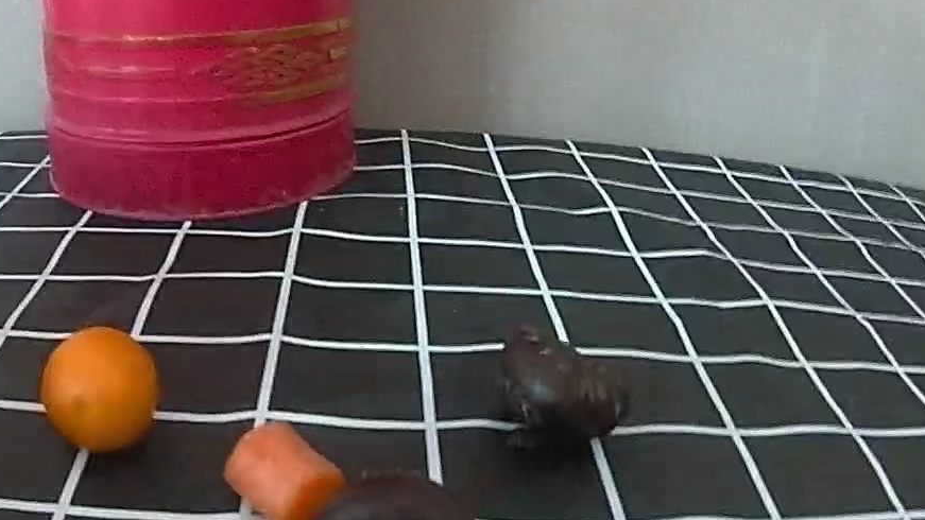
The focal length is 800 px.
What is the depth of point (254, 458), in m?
0.172
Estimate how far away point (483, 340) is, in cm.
25.4
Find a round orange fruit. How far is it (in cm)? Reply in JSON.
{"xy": [101, 376], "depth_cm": 18.3}
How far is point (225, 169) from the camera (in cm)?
30.6
